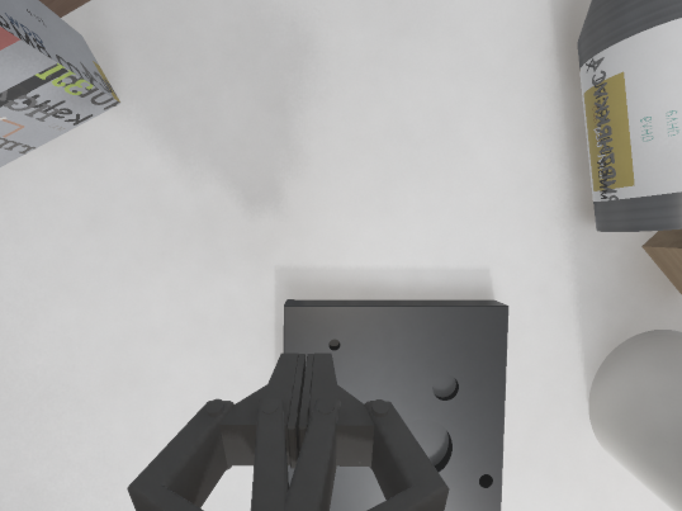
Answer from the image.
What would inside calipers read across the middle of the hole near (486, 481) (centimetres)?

Roughly 0.7 centimeters.

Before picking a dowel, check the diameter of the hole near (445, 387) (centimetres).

Roughly 1.3 centimeters.

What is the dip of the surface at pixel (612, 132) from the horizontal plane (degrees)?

Roughly 81 deg.

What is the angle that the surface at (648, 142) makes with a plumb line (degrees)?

Roughly 36 deg.

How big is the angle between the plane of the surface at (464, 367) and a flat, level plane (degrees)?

Roughly 0 deg.

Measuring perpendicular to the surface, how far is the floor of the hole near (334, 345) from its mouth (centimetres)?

Roughly 0.6 centimeters.

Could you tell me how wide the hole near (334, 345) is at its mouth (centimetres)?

Roughly 0.6 centimeters.

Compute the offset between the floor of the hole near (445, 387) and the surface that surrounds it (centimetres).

Roughly 0.3 centimeters.

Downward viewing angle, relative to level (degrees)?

Roughly 84 deg.

